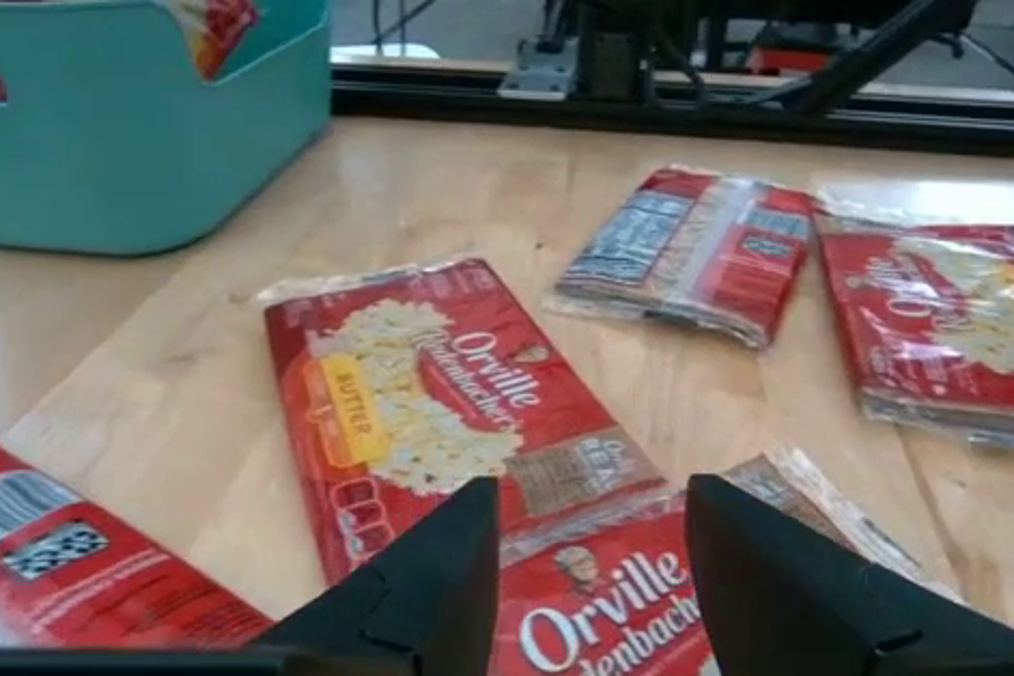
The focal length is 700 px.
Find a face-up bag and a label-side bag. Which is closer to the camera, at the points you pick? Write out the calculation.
Face-up bag: pixel (974, 324), depth ≈ 29.8 cm
Label-side bag: pixel (683, 246), depth ≈ 35.2 cm
Depths: 29.8 < 35.2
Closer to the camera: face-up bag
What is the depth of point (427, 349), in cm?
28.1
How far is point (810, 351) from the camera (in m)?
0.304
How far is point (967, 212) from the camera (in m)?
0.418
